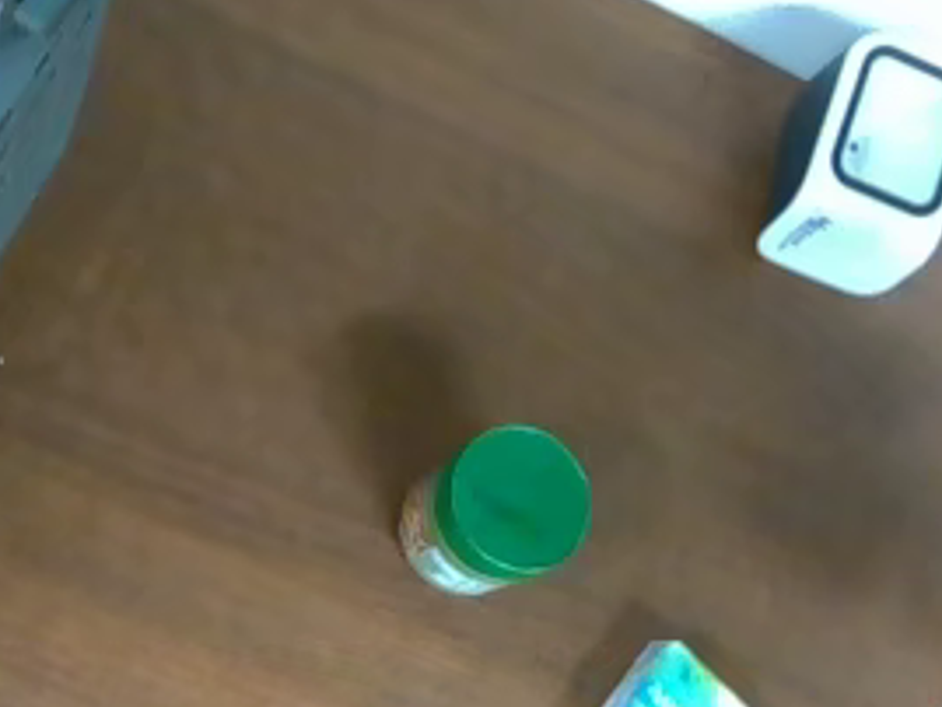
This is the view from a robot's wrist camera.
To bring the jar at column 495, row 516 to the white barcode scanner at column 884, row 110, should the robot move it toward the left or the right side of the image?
right
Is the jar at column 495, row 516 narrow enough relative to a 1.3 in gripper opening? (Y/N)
N
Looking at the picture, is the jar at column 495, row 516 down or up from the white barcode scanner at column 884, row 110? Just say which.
down
